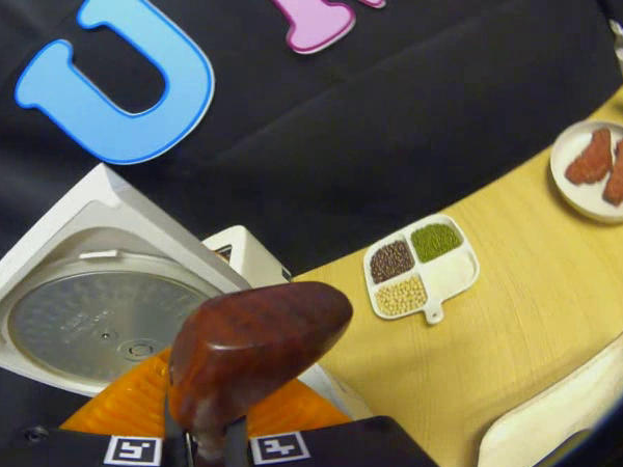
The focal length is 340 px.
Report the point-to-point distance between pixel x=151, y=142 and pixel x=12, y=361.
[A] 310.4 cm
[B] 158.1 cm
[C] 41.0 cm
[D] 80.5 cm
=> [C] 41.0 cm
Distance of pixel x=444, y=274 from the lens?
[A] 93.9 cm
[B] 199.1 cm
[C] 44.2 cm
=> [C] 44.2 cm
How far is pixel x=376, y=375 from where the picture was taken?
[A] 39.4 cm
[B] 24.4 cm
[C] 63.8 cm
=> [A] 39.4 cm
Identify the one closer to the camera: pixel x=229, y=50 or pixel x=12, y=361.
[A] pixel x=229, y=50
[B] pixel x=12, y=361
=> [B] pixel x=12, y=361
